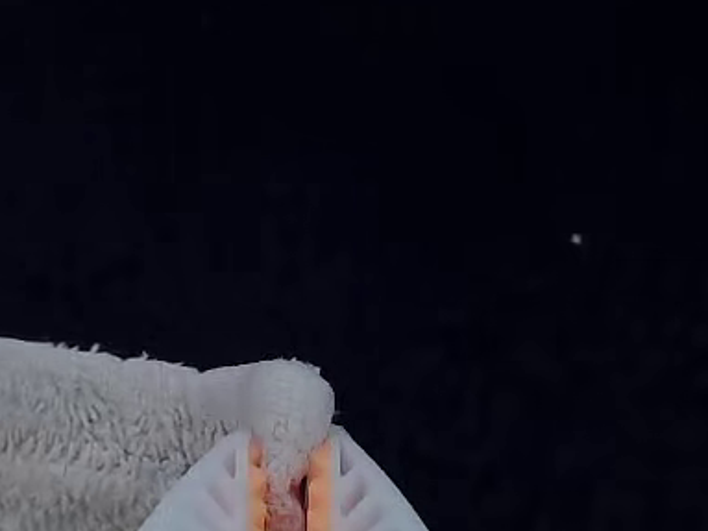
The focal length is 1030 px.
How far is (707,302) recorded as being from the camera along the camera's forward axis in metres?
0.269

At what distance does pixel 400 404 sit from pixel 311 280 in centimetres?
4.2

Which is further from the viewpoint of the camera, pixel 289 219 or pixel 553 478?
pixel 289 219

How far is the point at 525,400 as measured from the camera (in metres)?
0.252

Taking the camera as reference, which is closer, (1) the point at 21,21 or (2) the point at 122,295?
(2) the point at 122,295

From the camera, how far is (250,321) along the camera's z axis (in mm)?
262

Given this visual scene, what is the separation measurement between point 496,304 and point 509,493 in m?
0.053

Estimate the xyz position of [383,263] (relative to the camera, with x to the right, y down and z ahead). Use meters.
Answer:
(0.008, 0.000, 0.273)

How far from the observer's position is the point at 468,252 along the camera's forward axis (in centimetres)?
27.6

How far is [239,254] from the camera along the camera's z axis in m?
0.273

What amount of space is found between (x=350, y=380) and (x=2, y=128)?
135 mm

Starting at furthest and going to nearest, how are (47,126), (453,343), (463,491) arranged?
(47,126)
(453,343)
(463,491)

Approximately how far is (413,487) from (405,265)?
2.47 inches

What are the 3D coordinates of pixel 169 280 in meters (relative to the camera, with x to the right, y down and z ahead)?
(-0.049, 0.004, 0.268)

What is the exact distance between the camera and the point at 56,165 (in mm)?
289

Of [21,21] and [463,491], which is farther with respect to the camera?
[21,21]

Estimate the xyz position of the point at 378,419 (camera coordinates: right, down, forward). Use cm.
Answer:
(0.6, 3.7, 24.8)

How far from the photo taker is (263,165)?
0.290 metres

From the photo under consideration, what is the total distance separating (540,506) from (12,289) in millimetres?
149

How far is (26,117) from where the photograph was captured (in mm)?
299

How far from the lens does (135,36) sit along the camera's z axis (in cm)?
31.9

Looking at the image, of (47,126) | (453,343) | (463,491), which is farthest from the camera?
(47,126)

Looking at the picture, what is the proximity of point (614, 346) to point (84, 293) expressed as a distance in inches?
5.56
